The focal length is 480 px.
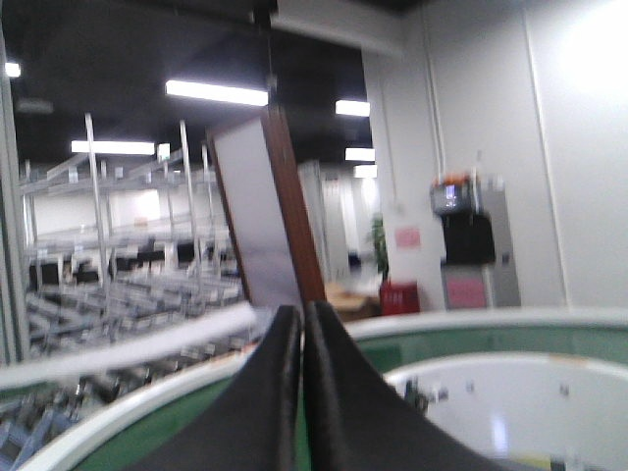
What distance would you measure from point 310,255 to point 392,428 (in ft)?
6.656

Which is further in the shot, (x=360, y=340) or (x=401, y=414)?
(x=360, y=340)

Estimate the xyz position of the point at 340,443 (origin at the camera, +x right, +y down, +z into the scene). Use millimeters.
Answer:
(5, 29, 64)

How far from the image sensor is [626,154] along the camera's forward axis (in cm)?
338.6

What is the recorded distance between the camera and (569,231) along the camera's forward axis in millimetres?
3665

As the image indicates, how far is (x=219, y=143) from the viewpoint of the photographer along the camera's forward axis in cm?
236.1

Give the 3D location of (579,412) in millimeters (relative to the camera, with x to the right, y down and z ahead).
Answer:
(592, 416, 1043)

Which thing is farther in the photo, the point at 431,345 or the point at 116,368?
the point at 116,368

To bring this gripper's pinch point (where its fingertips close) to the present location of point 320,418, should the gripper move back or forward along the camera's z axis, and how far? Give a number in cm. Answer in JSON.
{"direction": "back", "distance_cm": 3.8}

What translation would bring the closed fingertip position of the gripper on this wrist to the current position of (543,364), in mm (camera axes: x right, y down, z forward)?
(543, 301, 982)

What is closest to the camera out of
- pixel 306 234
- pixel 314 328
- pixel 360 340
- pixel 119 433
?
pixel 314 328

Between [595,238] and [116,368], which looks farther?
[595,238]

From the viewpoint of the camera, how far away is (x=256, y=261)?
2330 millimetres

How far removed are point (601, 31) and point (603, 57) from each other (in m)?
0.182

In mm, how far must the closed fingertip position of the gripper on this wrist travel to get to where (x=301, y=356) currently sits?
21

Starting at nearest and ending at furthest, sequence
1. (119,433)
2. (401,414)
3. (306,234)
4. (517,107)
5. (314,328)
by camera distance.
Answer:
(401,414) < (314,328) < (119,433) < (306,234) < (517,107)

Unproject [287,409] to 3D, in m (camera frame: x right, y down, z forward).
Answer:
(-0.002, 0.029, 0.074)

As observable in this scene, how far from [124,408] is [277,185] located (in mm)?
1168

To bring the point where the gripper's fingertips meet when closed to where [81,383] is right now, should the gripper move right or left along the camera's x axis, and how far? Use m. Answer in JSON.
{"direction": "left", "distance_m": 0.741}

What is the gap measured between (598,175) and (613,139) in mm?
263

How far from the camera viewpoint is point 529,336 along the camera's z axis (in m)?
1.476

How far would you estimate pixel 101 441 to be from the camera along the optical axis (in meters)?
1.009

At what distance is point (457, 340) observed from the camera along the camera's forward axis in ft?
4.968

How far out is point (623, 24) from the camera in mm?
3333

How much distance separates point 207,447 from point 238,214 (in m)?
2.316

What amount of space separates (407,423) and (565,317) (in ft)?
5.690

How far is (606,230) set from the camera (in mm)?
3509
